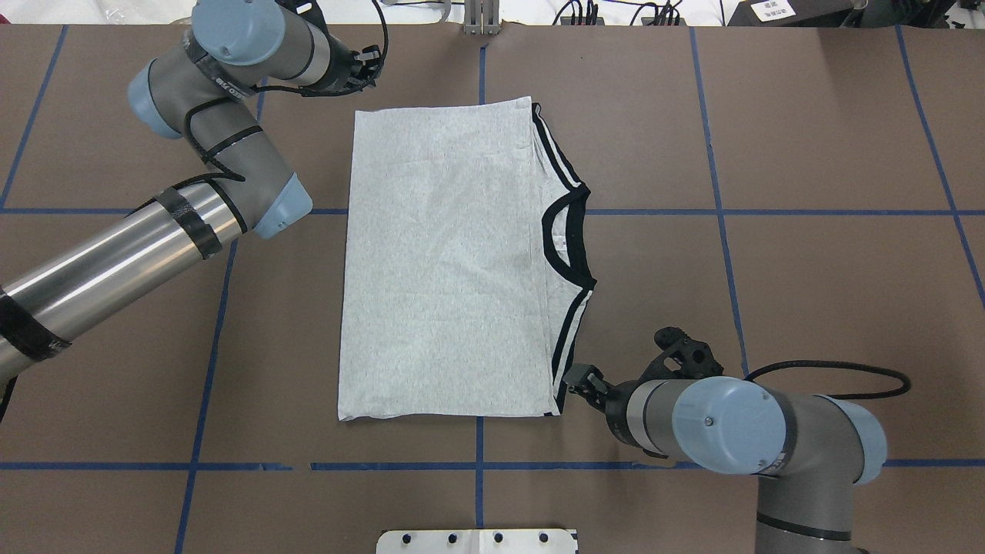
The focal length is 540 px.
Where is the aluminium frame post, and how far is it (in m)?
(481, 17), 0.991 m
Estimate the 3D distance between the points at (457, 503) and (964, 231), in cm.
93.2
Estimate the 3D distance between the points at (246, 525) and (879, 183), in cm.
113.4
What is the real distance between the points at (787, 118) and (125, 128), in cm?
117.8
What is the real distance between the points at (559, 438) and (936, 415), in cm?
55.8
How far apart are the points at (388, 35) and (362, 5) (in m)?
0.244
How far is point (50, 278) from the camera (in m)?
0.496
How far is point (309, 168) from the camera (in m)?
0.926
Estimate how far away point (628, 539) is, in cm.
72.9
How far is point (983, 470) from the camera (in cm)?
76.4
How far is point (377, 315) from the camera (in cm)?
82.5
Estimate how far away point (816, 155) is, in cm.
94.4
